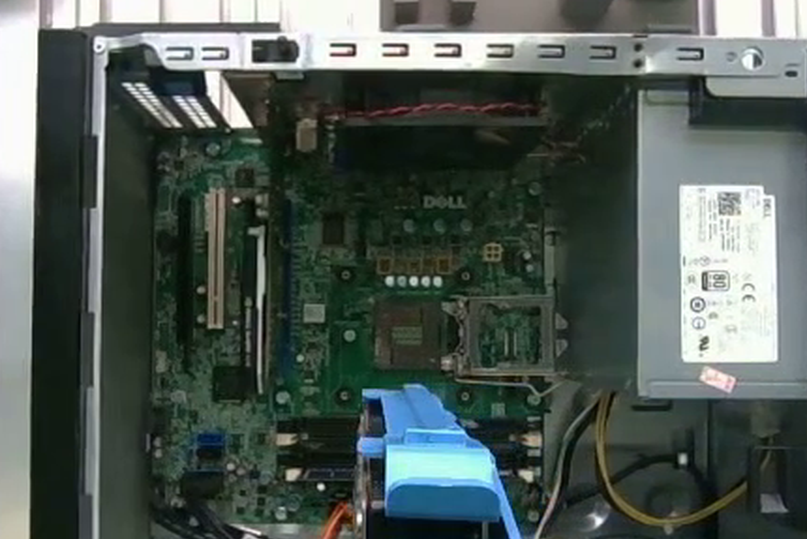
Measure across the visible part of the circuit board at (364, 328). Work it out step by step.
Real size ≈ 24.4 cm
Opposite edges: (155, 326), (553, 331)
Size in pixels = √((553 − 155)² + (331 − 326)²) = 398 px
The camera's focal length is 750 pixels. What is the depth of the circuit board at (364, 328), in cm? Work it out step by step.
Distance = focal length × real size ÷ size in pixels = 750 × 24.4 ÷ 398 = 46.0 cm
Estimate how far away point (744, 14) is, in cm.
49.1
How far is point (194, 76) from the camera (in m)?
0.32
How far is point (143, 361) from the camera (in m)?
0.45
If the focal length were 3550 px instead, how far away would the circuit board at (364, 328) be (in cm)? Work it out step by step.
Distance = focal length × real size ÷ size in pixels = 3550 × 24.4 ÷ 398 = 217.6 cm
